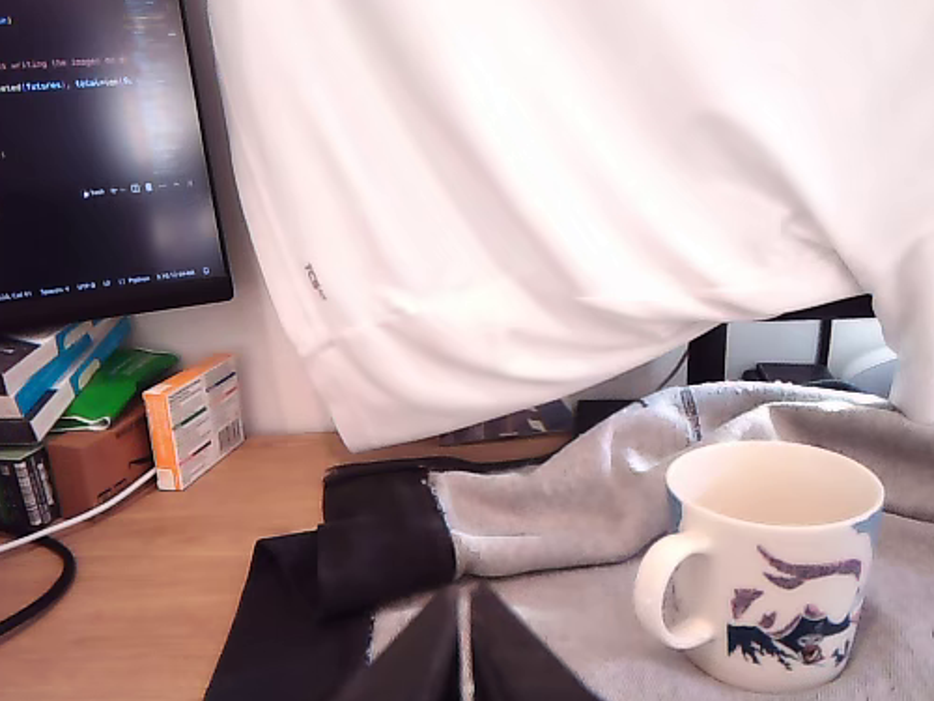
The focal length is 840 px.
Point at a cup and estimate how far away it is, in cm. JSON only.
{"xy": [764, 561], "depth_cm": 35.0}
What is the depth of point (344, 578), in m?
0.446
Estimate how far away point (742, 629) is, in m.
0.365
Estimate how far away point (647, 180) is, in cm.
50.9
